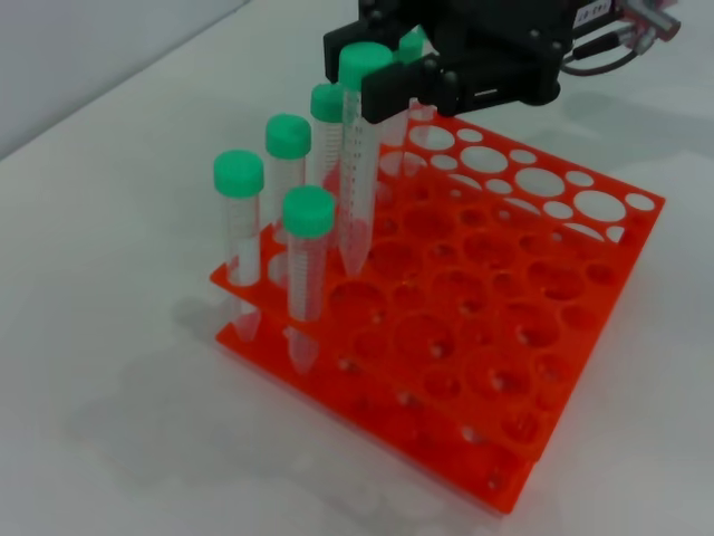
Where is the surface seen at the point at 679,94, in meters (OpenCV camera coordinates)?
(0.286, -0.153, 0.595)

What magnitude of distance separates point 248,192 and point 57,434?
0.479ft

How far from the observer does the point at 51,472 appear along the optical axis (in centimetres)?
29.8

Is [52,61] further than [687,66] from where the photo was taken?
No

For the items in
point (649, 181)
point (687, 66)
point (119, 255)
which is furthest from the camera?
point (687, 66)

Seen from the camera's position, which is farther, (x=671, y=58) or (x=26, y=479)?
(x=671, y=58)

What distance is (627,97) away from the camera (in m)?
0.58

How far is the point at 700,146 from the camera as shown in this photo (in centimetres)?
53.7

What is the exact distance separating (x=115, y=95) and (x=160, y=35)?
0.229ft

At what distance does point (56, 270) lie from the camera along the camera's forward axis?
15.20 inches

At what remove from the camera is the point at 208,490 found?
0.30 meters

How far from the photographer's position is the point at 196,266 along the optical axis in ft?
1.30

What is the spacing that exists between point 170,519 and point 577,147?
39.6 cm

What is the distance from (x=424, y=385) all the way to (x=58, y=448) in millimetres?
166

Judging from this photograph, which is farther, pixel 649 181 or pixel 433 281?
pixel 649 181

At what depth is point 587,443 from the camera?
0.33 meters

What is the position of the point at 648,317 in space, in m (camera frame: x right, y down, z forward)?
(0.175, 0.027, 0.400)

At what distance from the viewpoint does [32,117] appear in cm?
47.0

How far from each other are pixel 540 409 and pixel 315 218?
0.13 meters

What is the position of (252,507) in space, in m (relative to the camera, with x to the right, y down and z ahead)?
(-0.041, 0.102, 0.294)

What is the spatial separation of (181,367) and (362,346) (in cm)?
10.0

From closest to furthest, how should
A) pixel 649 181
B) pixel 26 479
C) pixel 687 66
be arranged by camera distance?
pixel 26 479, pixel 649 181, pixel 687 66

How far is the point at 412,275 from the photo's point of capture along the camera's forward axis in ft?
1.11
